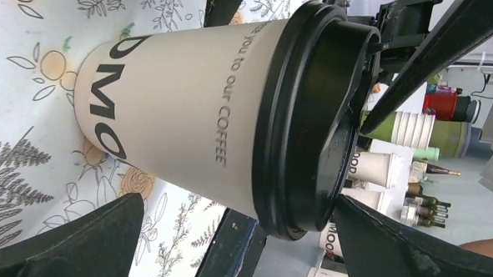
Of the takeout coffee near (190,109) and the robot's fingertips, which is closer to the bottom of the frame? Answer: the robot's fingertips
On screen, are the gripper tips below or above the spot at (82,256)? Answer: above
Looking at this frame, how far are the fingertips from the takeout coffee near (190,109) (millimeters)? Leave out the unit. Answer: 55
